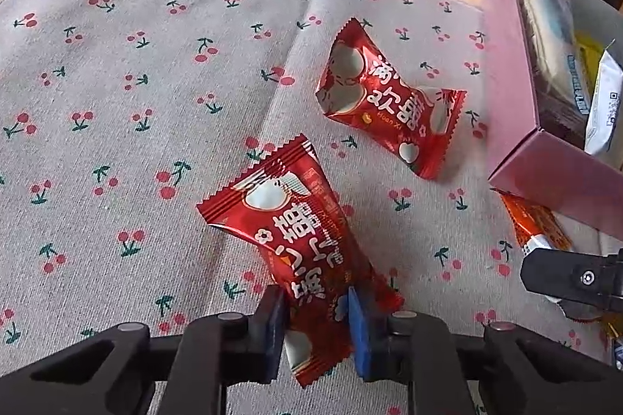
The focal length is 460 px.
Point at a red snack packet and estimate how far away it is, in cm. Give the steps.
Location: (361, 91)
Opposite edges: (328, 59), (450, 138)
Size in pixels = √((450 − 328)² + (138 − 59)²) = 145 px
True size ≈ 7.0 cm
Distance from the camera = focal length × true size / size in pixels = 460 × 7.0 / 145 = 22.2 cm
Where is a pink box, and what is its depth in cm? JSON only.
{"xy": [534, 165], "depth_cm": 19.3}
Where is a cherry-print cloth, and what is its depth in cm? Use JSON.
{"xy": [25, 215], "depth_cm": 16.0}
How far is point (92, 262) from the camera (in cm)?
15.9
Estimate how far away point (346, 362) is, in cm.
15.9
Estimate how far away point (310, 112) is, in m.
0.215
